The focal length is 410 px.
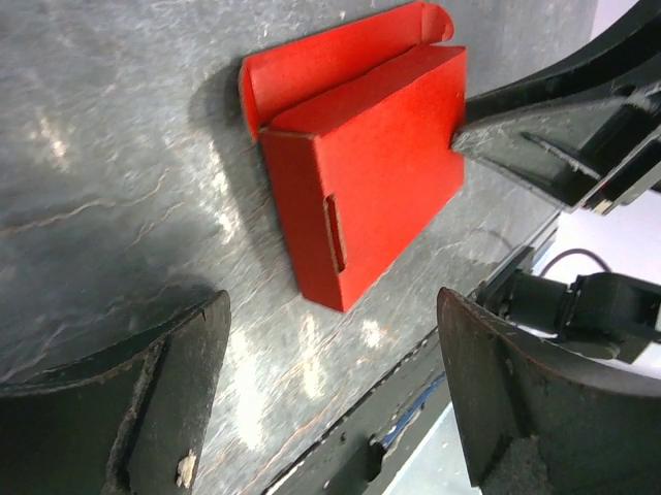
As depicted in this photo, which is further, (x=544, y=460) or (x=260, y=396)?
(x=260, y=396)

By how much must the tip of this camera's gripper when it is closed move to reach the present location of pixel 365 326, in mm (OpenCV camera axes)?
(19, 28, 97)

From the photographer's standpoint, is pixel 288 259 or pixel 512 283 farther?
pixel 512 283

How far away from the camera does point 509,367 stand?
0.285ft

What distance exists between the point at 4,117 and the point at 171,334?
0.203 feet

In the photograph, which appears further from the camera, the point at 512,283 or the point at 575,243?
the point at 575,243

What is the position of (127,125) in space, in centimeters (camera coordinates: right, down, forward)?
(-5.8, -3.4, 11.1)

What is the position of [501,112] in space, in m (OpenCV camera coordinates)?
(0.095, -0.078, 0.231)

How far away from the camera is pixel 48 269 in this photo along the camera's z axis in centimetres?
10.4

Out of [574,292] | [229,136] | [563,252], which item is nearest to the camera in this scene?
[229,136]

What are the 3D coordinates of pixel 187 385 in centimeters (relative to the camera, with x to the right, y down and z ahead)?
(-4.0, 3.7, 10.8)

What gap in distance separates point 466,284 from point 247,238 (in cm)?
28.1

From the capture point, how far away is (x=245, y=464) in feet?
0.612

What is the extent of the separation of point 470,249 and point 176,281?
29.2 cm

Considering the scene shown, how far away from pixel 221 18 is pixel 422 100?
9.2cm

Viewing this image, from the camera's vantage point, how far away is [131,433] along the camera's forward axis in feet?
0.259

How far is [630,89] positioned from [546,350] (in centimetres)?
16.3

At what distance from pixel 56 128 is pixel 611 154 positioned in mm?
237

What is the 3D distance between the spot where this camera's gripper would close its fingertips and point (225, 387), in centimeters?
5.9

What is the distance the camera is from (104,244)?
0.373 feet

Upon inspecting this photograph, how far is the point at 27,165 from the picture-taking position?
0.095 meters

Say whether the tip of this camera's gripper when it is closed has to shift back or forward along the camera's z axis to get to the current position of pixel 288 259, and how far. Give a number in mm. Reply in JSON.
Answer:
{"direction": "forward", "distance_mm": 27}

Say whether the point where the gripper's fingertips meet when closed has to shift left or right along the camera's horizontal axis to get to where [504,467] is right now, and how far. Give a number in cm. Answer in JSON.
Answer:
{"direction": "right", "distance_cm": 4.0}

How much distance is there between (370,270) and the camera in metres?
0.182

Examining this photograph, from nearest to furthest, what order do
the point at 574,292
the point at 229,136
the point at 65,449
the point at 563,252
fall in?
the point at 65,449 < the point at 229,136 < the point at 574,292 < the point at 563,252

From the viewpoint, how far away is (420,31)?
0.210 metres

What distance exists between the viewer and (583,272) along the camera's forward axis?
72.1cm
